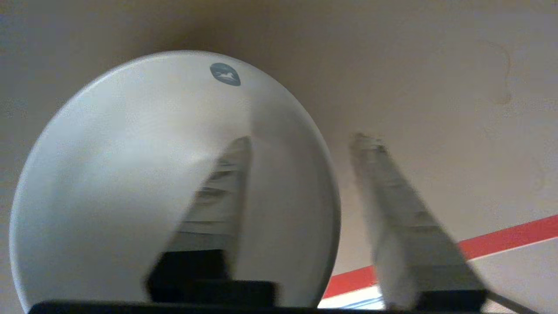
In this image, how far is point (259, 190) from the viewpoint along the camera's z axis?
0.150m

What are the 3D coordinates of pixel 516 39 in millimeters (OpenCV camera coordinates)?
(135, -68, 158)

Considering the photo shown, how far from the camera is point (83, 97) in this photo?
0.115m

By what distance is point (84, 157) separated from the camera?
0.124 meters

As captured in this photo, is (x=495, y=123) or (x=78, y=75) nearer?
(x=495, y=123)

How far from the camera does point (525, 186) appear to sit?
142 mm

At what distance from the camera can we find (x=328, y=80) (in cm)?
16.9

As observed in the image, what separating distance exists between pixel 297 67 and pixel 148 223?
0.122 m

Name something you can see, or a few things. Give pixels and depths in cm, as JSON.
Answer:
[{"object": "dish", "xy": [130, 174], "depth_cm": 14.1}]

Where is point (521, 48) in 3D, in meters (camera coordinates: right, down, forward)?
(0.136, -0.062, 0.157)

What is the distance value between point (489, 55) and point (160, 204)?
0.202m

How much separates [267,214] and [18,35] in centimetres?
21.3

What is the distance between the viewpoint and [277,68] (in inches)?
6.85

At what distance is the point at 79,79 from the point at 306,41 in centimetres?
14.8

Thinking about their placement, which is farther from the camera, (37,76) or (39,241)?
(37,76)

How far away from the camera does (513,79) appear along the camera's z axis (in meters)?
0.154

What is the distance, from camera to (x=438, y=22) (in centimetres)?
16.7

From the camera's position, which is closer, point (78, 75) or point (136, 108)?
point (136, 108)
